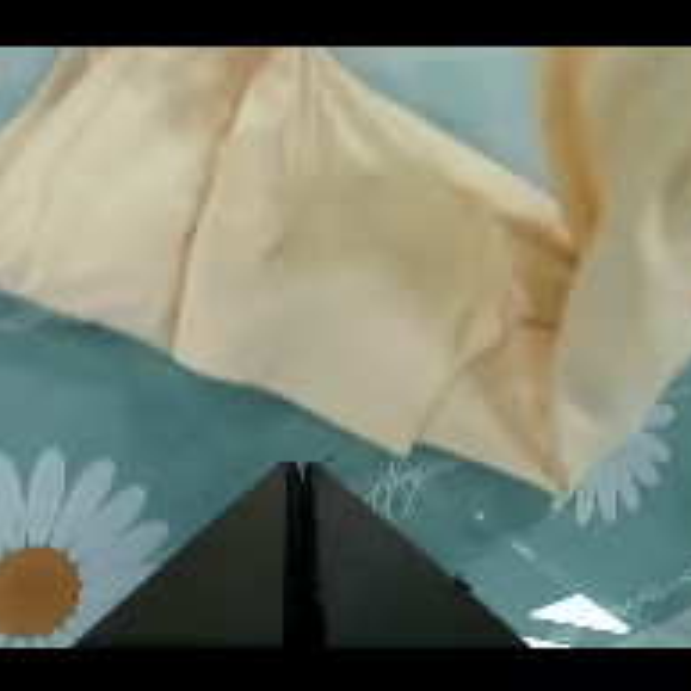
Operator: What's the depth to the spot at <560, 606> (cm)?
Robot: Approximately 46.6 centimeters
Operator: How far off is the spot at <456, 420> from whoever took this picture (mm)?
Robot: Approximately 422 millimeters
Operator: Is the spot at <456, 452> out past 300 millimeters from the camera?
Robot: Yes
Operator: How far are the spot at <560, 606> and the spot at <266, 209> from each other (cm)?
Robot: Approximately 26.5 centimeters
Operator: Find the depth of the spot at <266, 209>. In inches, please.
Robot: Approximately 15.1 inches
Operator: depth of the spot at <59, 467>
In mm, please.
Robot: Approximately 340 millimeters
